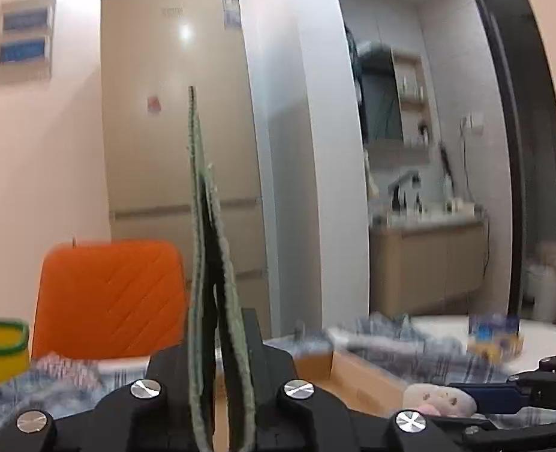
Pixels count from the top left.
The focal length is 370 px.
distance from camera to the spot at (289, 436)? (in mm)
71 mm.
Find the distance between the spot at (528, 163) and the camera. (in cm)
184.4 cm.
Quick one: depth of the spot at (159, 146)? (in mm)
1135 mm.
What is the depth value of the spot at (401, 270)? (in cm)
159.3 cm.
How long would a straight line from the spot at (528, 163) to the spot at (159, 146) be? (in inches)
80.9 in.
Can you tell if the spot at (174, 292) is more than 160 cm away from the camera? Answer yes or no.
No.
